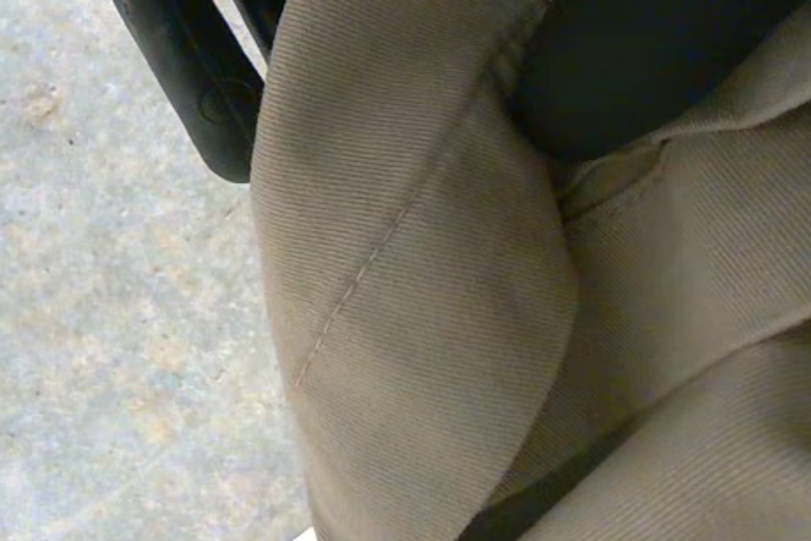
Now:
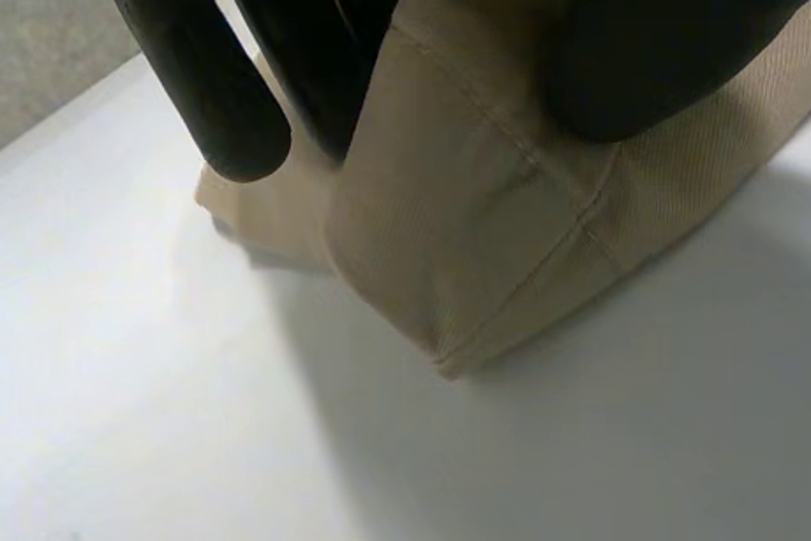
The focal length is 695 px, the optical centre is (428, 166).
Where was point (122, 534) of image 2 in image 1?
out of view
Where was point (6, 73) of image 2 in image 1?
[202, 534]
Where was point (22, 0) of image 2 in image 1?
[230, 456]
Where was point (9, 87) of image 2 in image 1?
out of view
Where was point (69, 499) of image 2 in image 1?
out of view
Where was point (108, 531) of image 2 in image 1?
out of view
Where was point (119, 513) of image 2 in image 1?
out of view
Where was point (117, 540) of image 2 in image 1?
out of view
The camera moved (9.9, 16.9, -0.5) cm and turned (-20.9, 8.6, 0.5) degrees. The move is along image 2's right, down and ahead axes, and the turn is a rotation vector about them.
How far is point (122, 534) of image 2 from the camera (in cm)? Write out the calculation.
Same point in image 1: out of view, so can't triangulate
Depth by eye: about 20.1 cm
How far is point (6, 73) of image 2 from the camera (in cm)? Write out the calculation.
Same point in image 1: (202, 534)
Lens distortion: small
With the camera's turn undone = (202, 534) rotated by (20.9, -8.6, -0.5) degrees = (115, 265)
Shift in y = 265 - 73 = 192 px
Pixels from centre = 265 - 166 = 99 px
Depth = (focal length * move down - pixels from centre * move ahead) / shift = (695 * 16.9 - 99 * (-0.5)) / 192 = (11745.5 - (-49.5)) / 192 = 11795 / 192 = 61.4 cm
